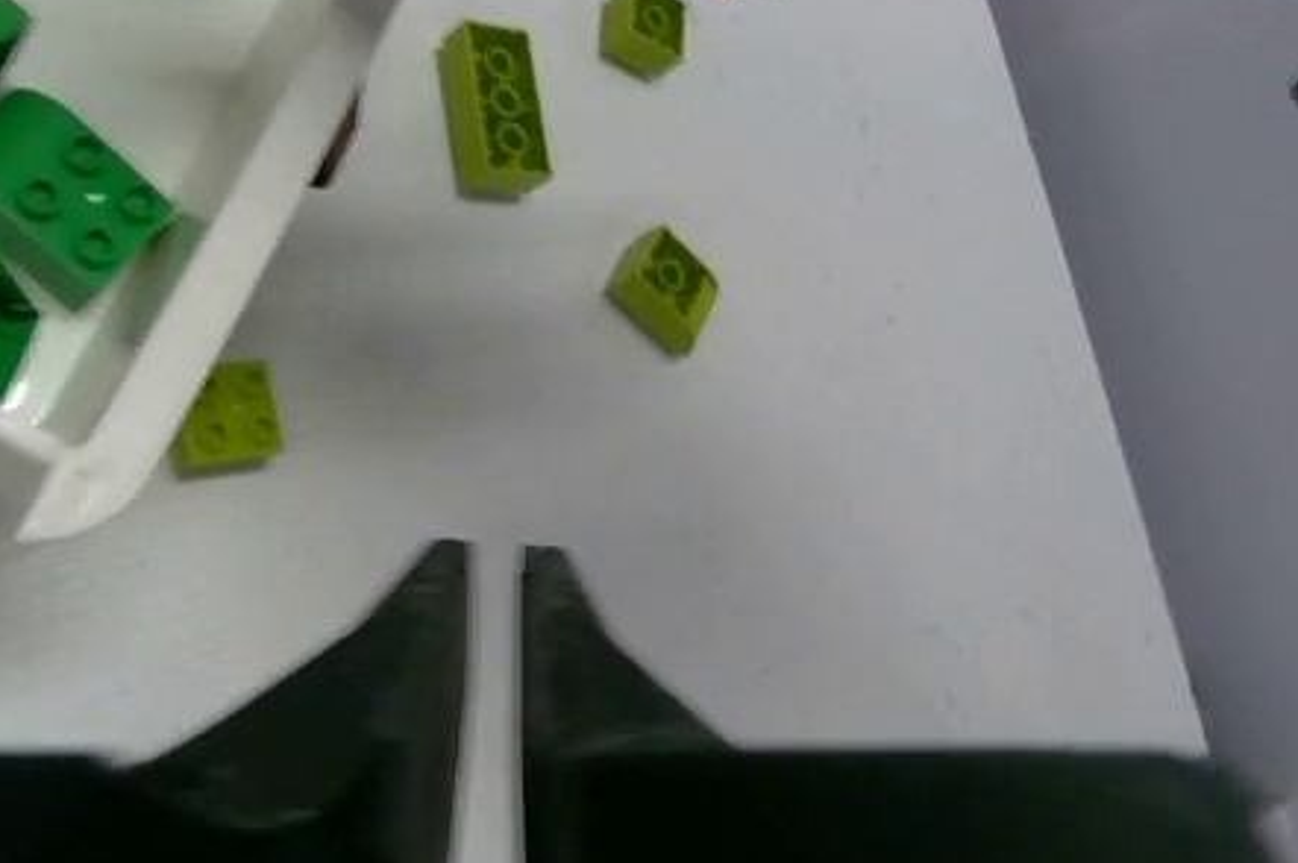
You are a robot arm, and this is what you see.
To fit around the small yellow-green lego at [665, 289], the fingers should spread 45 mm.
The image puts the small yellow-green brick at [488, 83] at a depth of 460 mm.
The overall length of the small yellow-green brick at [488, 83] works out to 71 mm.
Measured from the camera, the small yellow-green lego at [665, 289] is 489 mm away.
